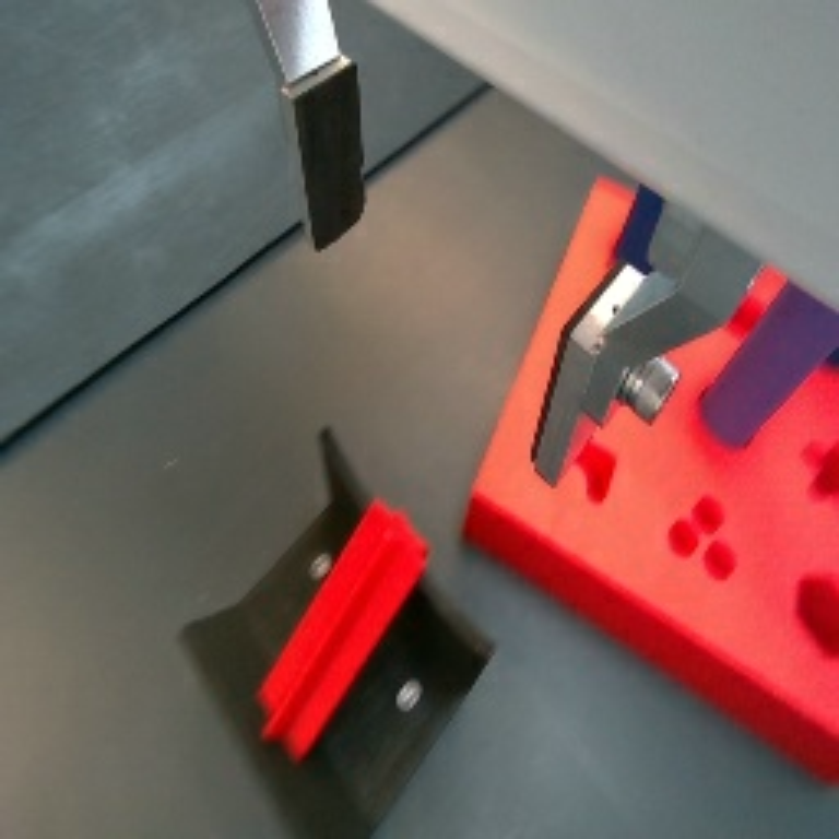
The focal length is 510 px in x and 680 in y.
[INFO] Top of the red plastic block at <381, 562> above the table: 3.4 inches
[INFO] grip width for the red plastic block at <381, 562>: 1.5 inches
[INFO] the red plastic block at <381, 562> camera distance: 9.2 inches
